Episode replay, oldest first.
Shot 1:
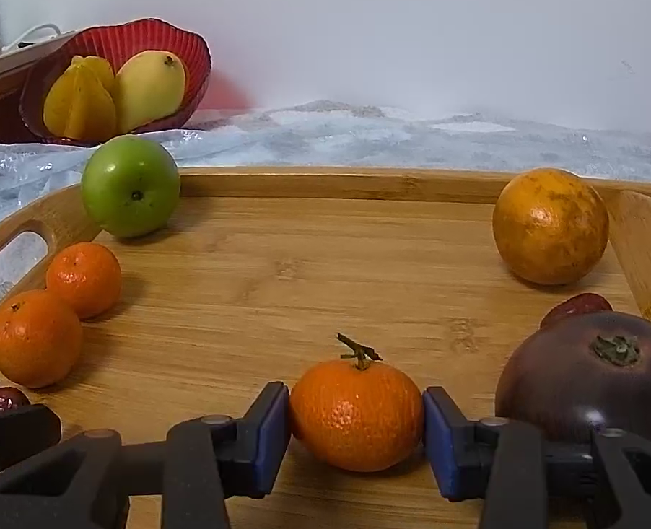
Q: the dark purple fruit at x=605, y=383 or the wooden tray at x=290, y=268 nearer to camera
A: The nearer one is the dark purple fruit.
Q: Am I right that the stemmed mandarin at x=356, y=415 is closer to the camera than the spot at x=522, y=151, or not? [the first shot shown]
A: Yep
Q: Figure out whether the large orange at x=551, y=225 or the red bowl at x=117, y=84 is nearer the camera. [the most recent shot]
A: Going with the large orange.
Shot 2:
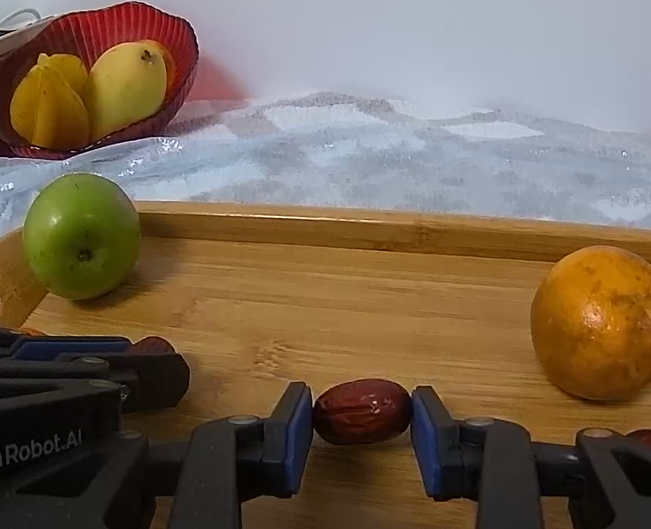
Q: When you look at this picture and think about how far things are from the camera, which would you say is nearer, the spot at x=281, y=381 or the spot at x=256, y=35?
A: The spot at x=281, y=381, by the look of it.
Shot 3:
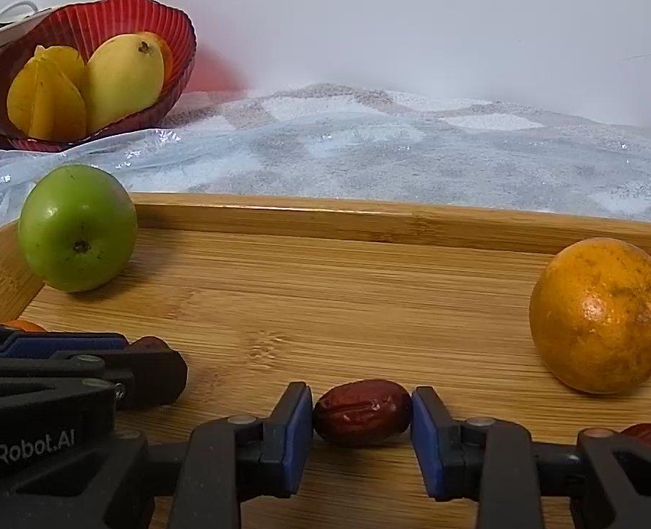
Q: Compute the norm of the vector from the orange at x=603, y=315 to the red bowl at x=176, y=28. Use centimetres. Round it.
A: 48 cm
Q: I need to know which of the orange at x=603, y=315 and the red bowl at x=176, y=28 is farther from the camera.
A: The red bowl, I'd say.
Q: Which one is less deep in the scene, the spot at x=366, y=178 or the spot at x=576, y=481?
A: It's the spot at x=576, y=481.
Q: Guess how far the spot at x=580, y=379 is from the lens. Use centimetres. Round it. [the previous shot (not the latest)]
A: Roughly 16 cm from the viewpoint.
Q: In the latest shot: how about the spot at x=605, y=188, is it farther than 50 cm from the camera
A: Nope
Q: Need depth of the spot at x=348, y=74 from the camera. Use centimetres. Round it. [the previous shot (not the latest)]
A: The depth is 56 cm.
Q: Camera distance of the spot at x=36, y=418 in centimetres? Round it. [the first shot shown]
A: Estimated at 16 cm.
